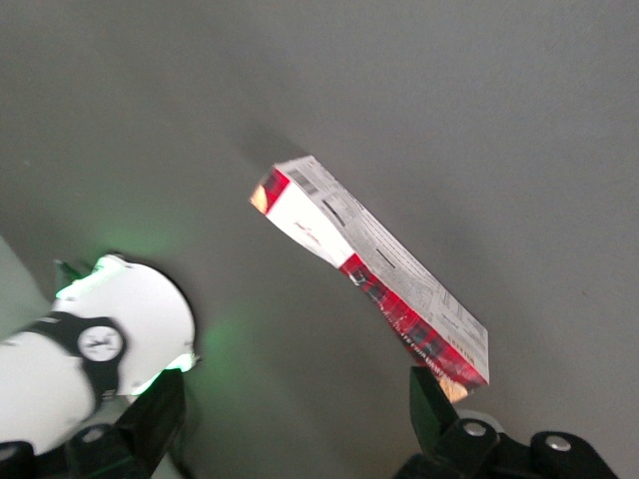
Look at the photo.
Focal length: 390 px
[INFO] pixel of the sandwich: not in frame
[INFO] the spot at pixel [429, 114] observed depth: 31.8 centimeters
